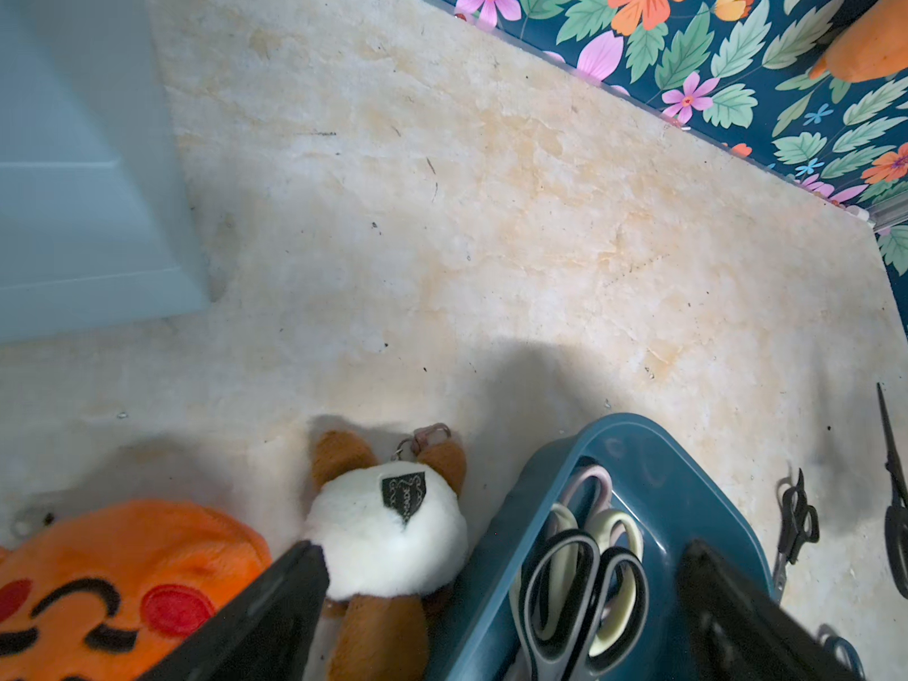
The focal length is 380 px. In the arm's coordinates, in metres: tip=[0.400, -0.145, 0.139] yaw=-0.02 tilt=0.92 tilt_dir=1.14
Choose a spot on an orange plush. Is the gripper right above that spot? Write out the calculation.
Orange plush: at (104, 592)
Spot straight below the gripper: (420, 530)
Error right in the image ≈ -0.096 m
Error up in the image ≈ -0.011 m
Image right, in the arm's axes = (cos(yaw), sin(yaw)) = (cos(-0.02), sin(-0.02)) = (1.000, -0.020)
Image up, in the arm's axes = (-sin(yaw), cos(yaw)) = (0.020, 1.000)
Move = error right × image right + error up × image up = -0.096 × (1.000, -0.020) + (-0.011) × (0.020, 1.000) = (-0.096, -0.009) m
Target = tip + move = (0.400, -0.145) + (-0.096, -0.009) = (0.304, -0.154) m
Length of the move = √((-0.096)² + (-0.009)²) = 0.096 m
Lined up (within 0.02 m)? 0.096 ≥ 0.02, so no
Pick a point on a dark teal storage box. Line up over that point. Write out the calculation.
Dark teal storage box: at (664, 490)
Spot straight below the gripper: (420, 530)
Error right in the image ≈ 0.150 m
Error up in the image ≈ 0.014 m
Image right, in the arm's axes = (cos(yaw), sin(yaw)) = (cos(-0.02), sin(-0.02)) = (1.000, -0.020)
Image up, in the arm's axes = (-sin(yaw), cos(yaw)) = (0.020, 1.000)
Move = error right × image right + error up × image up = 0.150 × (1.000, -0.020) + 0.014 × (0.020, 1.000) = (0.150, 0.011) m
Target = tip + move = (0.400, -0.145) + (0.150, 0.011) = (0.550, -0.134) m
Length of the move = √(0.150² + 0.011²) = 0.150 m
Already lined up (within 0.02 m)? 0.150 ≥ 0.02, so no
